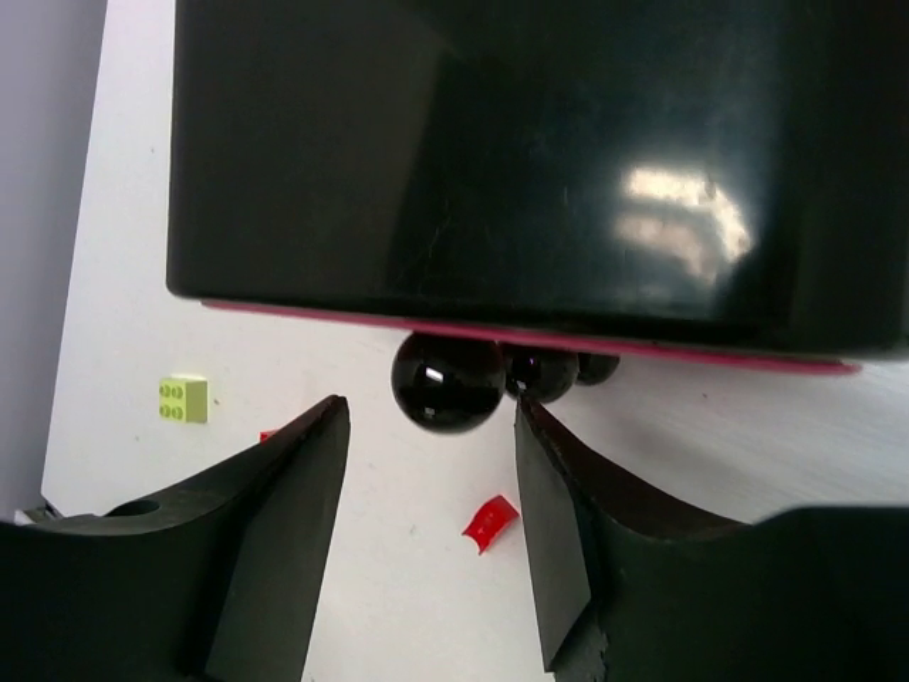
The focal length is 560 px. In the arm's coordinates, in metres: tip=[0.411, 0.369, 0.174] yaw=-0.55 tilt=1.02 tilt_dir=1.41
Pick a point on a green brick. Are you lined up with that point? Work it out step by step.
Green brick: pixel (181, 398)
Going straight down, the gripper lands at: (431, 411)
Offset right in the image ≈ -0.324 m
Offset up in the image ≈ -0.017 m, after correcting for the viewing angle (in raw pixels, the point is above the landing spot)
Image right, in the arm's axes = (cos(yaw), sin(yaw)) = (cos(-0.55), sin(-0.55)) = (0.853, -0.523)
Image up, in the arm's axes = (-sin(yaw), cos(yaw)) = (0.523, 0.853)
Move = offset right * image right + offset up * image up = -0.324 * (0.853, -0.523) + (-0.017) * (0.523, 0.853) = (-0.285, 0.155) m
New position = tip + move = (0.411, 0.369) + (-0.285, 0.155) = (0.126, 0.524) m
Length of the move = sqrt((-0.285)^2 + 0.155^2) = 0.324 m
Lined up (within 0.02 m)? 0.324 >= 0.02, so no
